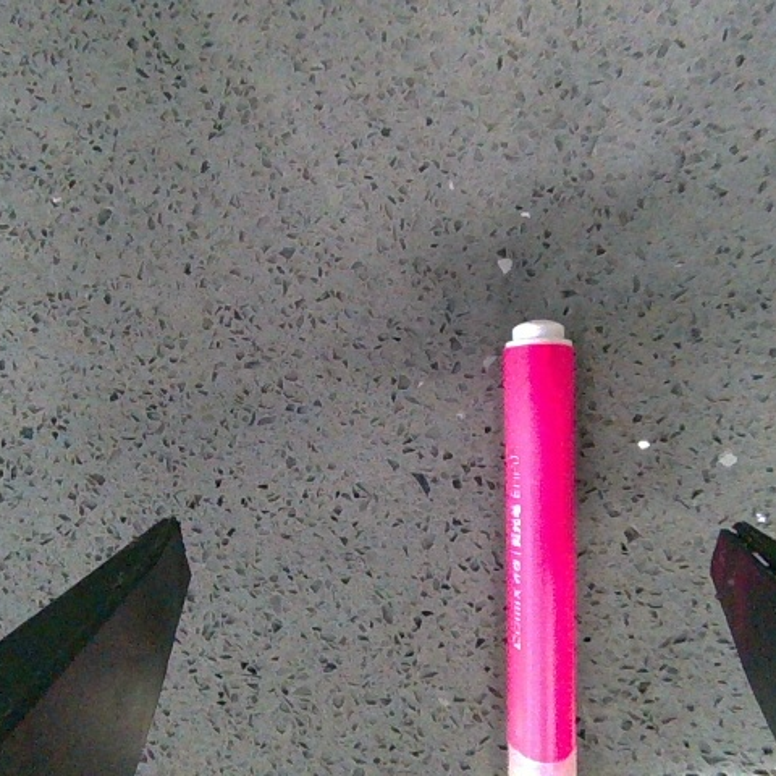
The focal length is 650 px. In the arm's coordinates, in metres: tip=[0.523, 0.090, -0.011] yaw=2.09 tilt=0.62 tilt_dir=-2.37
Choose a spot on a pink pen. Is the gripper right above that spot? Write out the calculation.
Pink pen: at (537, 354)
Spot straight below the gripper: (457, 507)
Offset right in the picture ≈ 0.017 m
Offset up in the picture ≈ 0.034 m
Picture right, in the arm's axes = (cos(yaw), sin(yaw)) = (cos(2.09), sin(2.09)) = (-0.496, 0.868)
Picture up, in the arm's axes = (-sin(yaw), cos(yaw)) = (-0.868, -0.496)
Move = offset right · picture right + offset up · picture up = 0.017 · (-0.496, 0.868) + 0.034 · (-0.868, -0.496) = (-0.038, -0.002) m
Target = tip + move = (0.523, 0.090) + (-0.038, -0.002) = (0.485, 0.088) m
Length of the move = √((-0.038)² + (-0.002)²) = 0.038 m
Lined up (within 0.02 m)? 0.038 ≥ 0.02, so no
